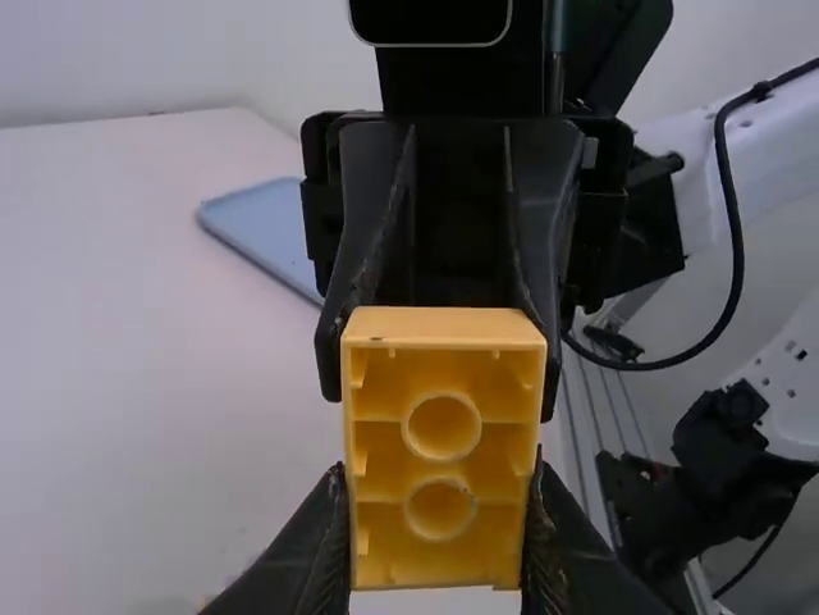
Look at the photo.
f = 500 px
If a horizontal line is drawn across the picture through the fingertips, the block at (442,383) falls above it.
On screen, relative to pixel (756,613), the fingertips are higher.
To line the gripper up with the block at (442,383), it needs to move 0.003 metres to the right.
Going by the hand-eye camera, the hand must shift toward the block up.
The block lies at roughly 0.081 metres from the camera.
